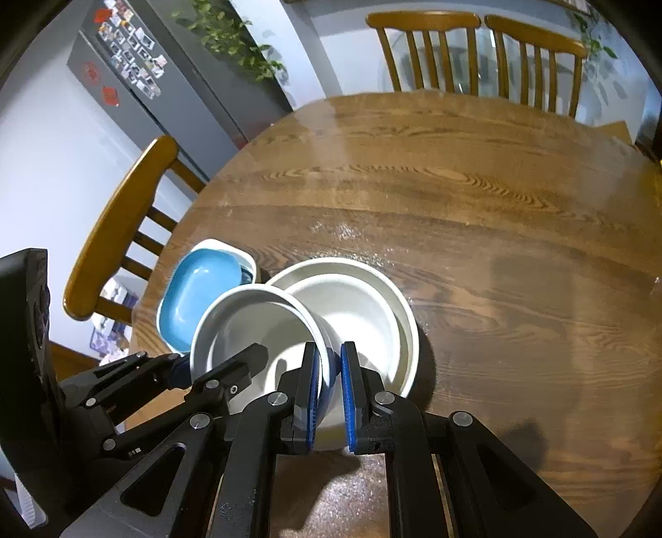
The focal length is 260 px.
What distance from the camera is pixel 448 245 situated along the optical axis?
0.230 m

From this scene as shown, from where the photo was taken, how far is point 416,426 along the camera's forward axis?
66 mm

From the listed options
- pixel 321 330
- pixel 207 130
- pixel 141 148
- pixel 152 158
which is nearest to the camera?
pixel 321 330

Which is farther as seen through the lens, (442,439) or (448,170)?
(448,170)

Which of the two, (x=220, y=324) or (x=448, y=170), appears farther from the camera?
(x=448, y=170)

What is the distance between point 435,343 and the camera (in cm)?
19.7

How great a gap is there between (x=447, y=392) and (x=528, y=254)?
15.5 centimetres

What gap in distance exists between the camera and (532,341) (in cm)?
16.4

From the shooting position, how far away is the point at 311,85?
995 mm

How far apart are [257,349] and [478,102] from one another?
1.660ft

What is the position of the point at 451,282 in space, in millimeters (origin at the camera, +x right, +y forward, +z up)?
(113, 214, 1)

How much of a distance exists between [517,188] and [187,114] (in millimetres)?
1242

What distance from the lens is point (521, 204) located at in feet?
0.712

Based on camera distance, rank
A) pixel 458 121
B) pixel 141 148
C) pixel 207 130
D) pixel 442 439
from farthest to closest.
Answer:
pixel 141 148, pixel 207 130, pixel 458 121, pixel 442 439

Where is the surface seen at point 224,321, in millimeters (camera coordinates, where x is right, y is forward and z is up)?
(-61, 139, -22)

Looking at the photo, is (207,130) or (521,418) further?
(207,130)

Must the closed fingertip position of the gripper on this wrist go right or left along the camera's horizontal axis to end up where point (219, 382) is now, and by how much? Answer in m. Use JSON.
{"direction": "left", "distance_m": 0.055}

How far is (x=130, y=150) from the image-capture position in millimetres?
1119

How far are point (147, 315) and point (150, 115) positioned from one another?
1.212m

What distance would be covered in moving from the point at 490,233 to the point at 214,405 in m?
0.269

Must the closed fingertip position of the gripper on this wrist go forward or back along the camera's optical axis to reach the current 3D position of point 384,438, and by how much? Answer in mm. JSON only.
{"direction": "back", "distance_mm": 63}

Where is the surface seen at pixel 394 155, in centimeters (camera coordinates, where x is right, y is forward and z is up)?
(8.9, 30.8, 17.4)

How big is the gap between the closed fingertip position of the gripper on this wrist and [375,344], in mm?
54

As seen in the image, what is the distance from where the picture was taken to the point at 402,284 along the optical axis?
230mm

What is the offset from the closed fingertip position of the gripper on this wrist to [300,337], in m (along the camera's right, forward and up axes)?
(-0.019, 0.028, 0.002)

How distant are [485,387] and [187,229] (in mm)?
483

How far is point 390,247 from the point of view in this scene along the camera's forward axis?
0.250m
